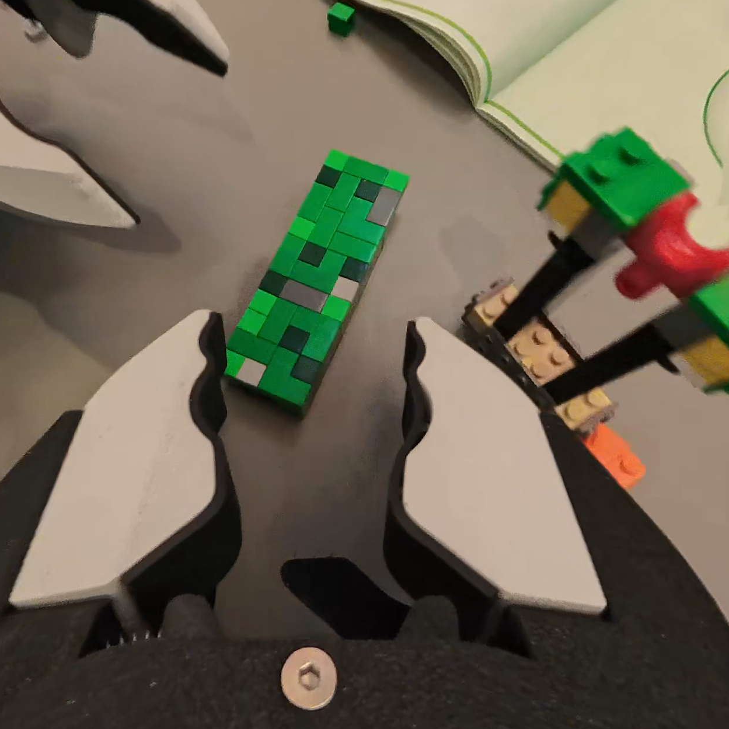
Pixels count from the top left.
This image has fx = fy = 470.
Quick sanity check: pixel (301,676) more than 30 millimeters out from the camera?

Yes.

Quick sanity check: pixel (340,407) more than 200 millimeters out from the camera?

No.

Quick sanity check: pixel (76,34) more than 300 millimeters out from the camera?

No.

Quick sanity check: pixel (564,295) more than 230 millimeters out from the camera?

No.

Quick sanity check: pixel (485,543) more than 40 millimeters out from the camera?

Yes.

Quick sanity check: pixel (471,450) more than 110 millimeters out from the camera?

No.

